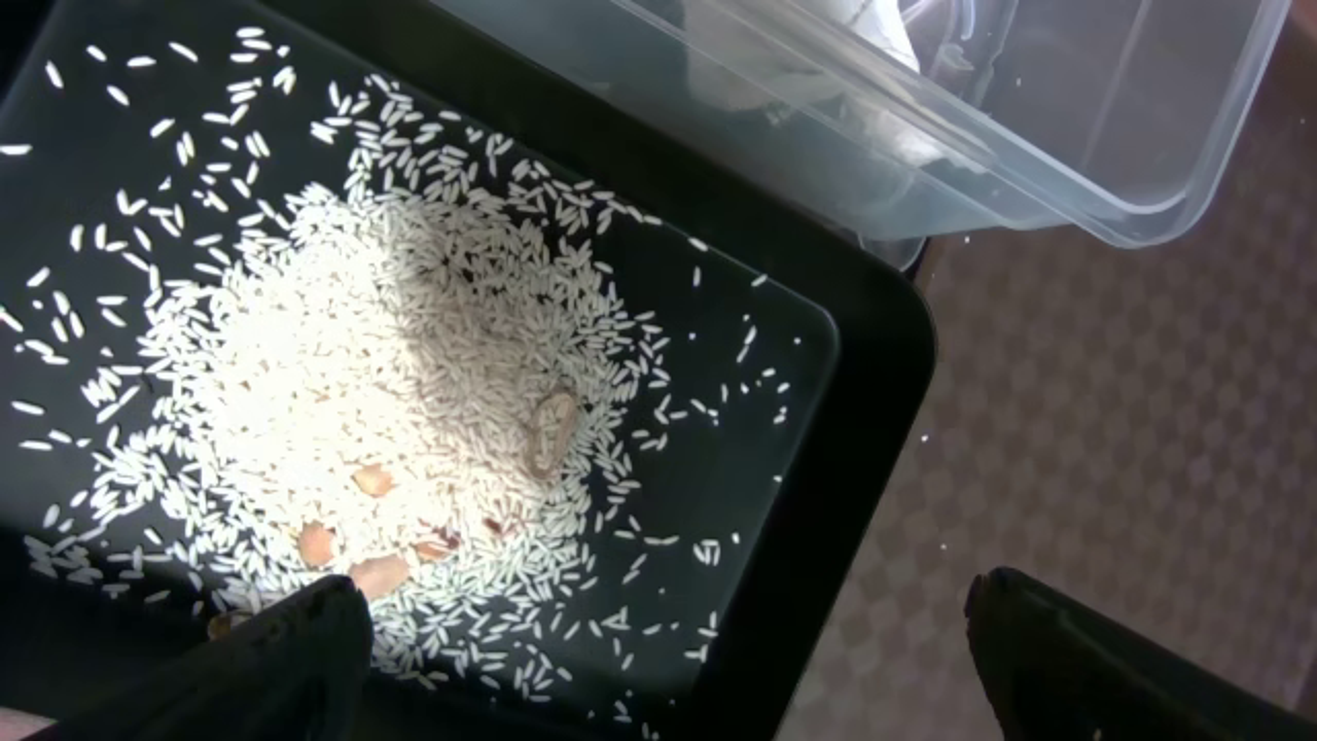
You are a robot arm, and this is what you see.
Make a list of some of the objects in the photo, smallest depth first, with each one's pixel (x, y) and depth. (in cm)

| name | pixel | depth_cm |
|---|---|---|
| clear plastic container | [887, 120] | 13.5 |
| black tray | [60, 649] | 17.5 |
| orange-brown chip | [315, 542] | 19.6 |
| orange-brown chip | [375, 480] | 19.8 |

